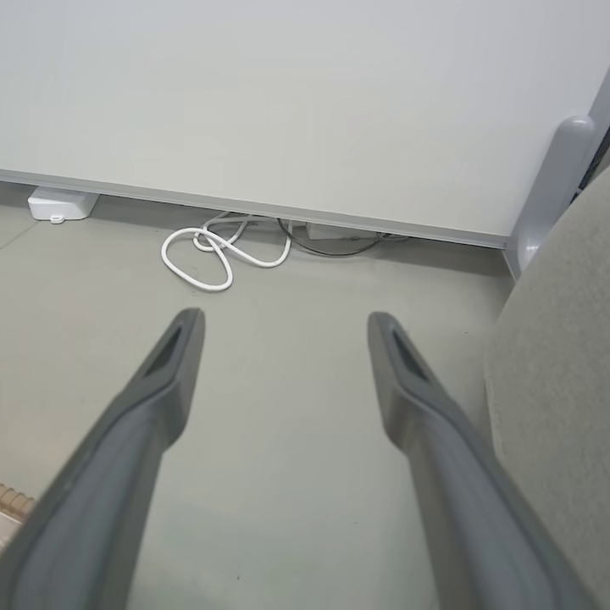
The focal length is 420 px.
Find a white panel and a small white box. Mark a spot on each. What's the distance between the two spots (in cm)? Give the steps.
White panel: at (258, 102), depth ≈ 50.7 cm
Small white box: at (63, 202), depth ≈ 67.4 cm
Gap in the image plane ≈ 34.1 cm
Depth gap = 67.4 - 50.7 = 16.7 cm
Distance = √(gap in the image plane² + depth gap²) = √(34.1² + 16.7²) = 38.0 cm
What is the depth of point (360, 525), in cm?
35.6
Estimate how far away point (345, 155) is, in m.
0.53
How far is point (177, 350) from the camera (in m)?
0.09
